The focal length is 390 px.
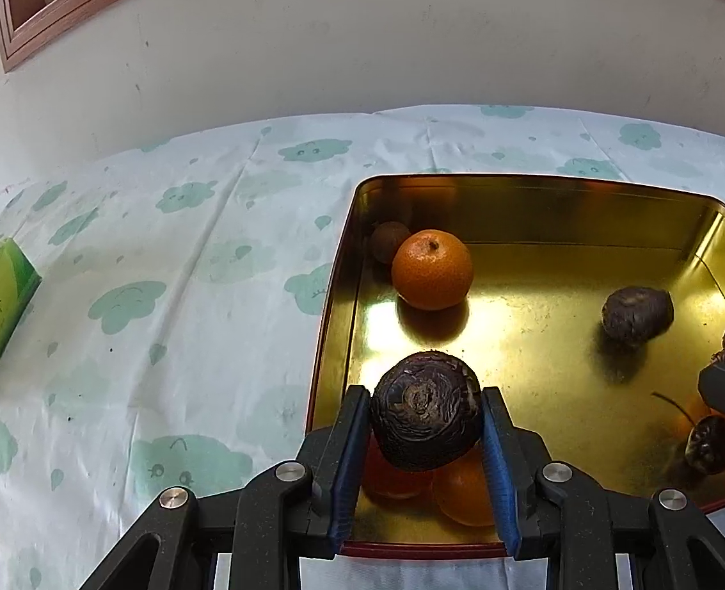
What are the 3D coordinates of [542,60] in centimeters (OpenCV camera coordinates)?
(23.4, -32.3, 42.5)

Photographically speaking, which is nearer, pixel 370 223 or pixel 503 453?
pixel 503 453

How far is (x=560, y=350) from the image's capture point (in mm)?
174

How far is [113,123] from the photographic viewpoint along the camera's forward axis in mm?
530

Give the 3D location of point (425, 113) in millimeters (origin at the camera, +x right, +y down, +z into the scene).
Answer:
(61, -187, 372)

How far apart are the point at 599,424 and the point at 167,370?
218 millimetres

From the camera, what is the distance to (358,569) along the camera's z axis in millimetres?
122

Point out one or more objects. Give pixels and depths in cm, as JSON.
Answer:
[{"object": "tablecloth", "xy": [165, 309], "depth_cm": 22.7}, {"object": "orange", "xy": [431, 268], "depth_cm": 18.3}, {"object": "dark wrinkled fruit", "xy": [426, 417], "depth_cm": 10.3}, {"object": "gold tin tray", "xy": [523, 190], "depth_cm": 20.0}, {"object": "dark cherry", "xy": [709, 441], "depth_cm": 10.6}]

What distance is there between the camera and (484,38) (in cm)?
41.8

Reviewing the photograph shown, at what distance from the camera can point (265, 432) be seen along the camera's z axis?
16.6 centimetres

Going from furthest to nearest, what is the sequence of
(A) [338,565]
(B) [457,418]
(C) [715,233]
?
(C) [715,233] > (A) [338,565] > (B) [457,418]

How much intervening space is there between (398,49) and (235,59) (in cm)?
22.8

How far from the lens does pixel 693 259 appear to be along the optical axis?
19.7 cm

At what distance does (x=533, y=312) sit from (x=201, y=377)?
177 millimetres

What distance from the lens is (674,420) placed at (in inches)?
5.32

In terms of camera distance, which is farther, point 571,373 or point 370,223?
point 370,223

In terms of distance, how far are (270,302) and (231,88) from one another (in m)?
0.431

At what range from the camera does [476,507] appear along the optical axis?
0.359 ft
